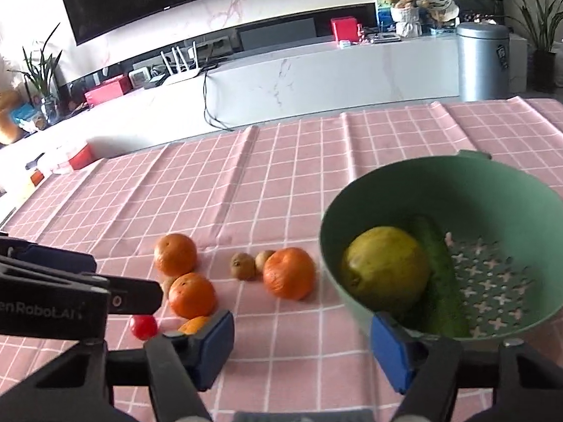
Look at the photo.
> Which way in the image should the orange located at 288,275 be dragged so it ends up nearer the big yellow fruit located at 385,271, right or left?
right
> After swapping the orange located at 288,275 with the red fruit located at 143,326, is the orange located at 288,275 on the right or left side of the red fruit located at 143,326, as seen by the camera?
left
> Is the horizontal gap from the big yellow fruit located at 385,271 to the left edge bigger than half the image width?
yes
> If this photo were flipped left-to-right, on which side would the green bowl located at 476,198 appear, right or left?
left
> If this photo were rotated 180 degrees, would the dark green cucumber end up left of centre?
yes
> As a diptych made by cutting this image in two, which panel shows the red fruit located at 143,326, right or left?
left
